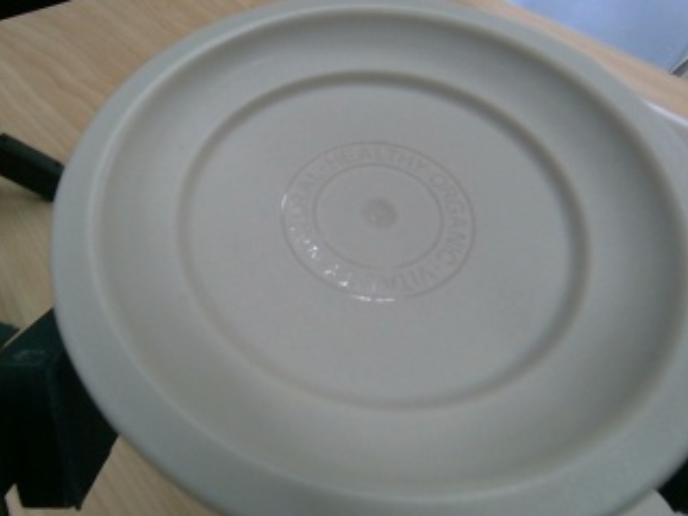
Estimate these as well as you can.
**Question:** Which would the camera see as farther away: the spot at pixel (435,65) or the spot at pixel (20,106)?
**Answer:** The spot at pixel (20,106).

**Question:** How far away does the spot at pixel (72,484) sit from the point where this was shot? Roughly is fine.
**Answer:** 7 cm.

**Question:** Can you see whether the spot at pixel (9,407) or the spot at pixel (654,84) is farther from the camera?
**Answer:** The spot at pixel (654,84).

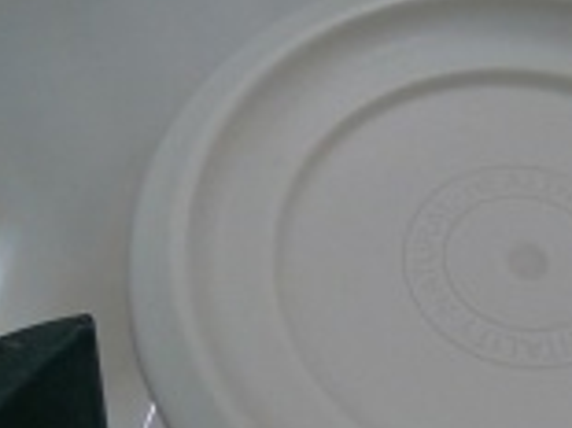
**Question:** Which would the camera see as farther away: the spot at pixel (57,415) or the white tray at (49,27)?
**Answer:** The white tray at (49,27).

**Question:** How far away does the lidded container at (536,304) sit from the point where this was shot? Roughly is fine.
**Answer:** 8 cm.

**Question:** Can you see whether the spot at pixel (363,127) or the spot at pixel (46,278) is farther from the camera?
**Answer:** The spot at pixel (46,278).

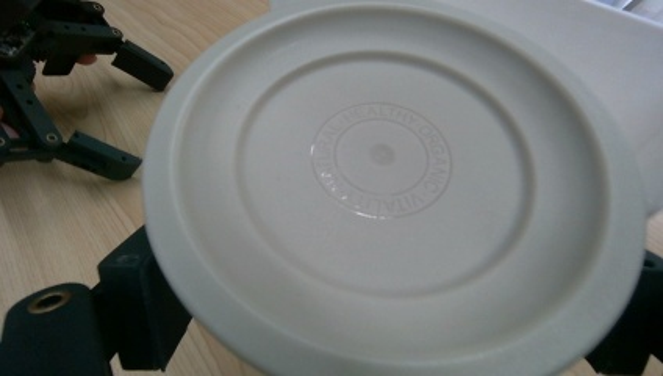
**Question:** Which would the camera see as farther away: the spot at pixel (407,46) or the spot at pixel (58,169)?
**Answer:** The spot at pixel (58,169).

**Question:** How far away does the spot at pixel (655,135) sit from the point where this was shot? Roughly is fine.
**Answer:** 20 cm.

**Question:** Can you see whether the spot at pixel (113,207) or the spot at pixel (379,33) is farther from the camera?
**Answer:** The spot at pixel (113,207).

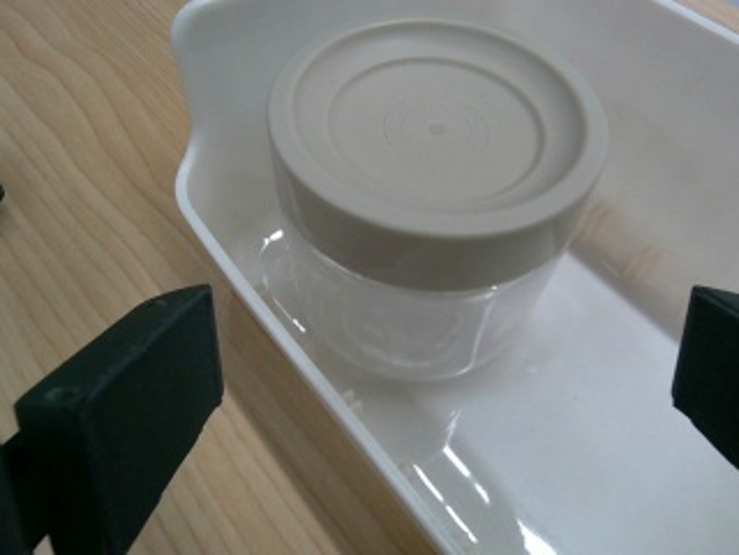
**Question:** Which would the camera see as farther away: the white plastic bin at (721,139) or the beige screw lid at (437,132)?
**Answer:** The white plastic bin.

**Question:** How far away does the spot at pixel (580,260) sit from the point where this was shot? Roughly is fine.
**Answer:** 20 cm.

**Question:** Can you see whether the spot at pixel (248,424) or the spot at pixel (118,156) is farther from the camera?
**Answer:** The spot at pixel (118,156).

